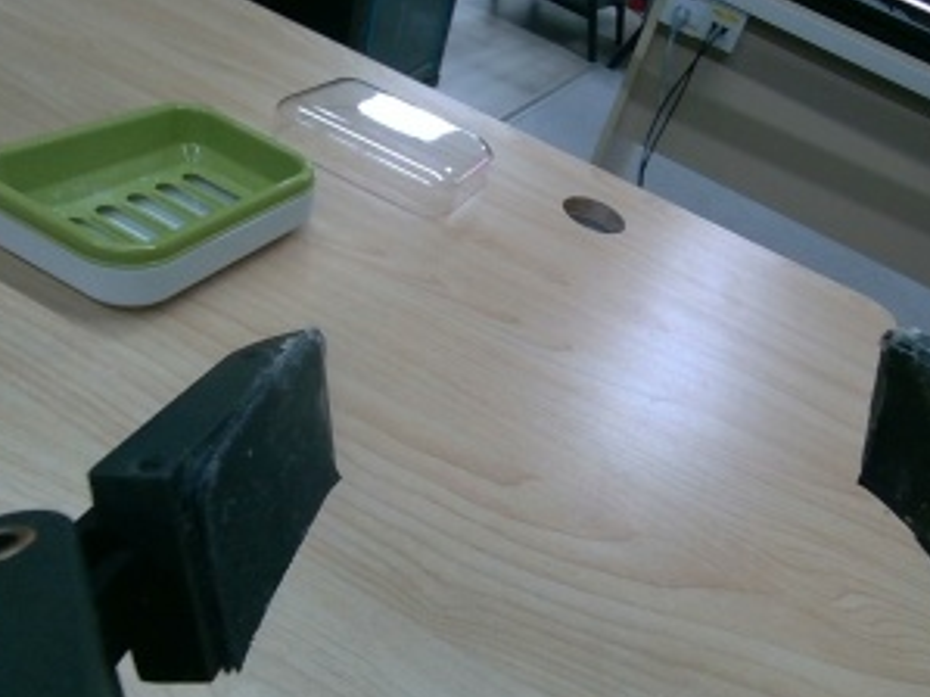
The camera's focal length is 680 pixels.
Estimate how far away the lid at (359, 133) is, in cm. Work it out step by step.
True size ≈ 14.0 cm
Endpoints: (287, 99), (478, 189)
Size in the image = √((478 − 287)² + (189 − 99)²) = 211 px
Distance = focal length × true size / size in the image = 680 × 14.0 / 211 = 45.1 cm
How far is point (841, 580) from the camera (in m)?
0.300
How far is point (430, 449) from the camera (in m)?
0.283
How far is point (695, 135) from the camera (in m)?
1.437
